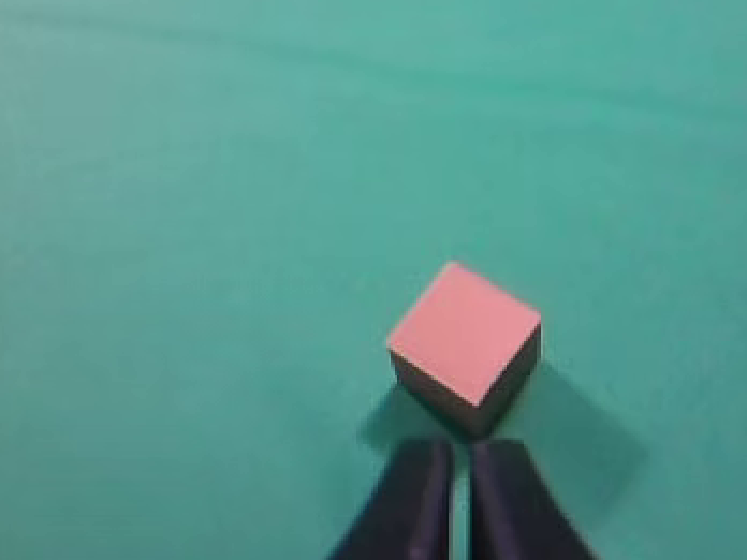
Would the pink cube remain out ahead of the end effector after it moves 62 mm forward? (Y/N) Y.
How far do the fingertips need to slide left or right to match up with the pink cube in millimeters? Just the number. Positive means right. +7
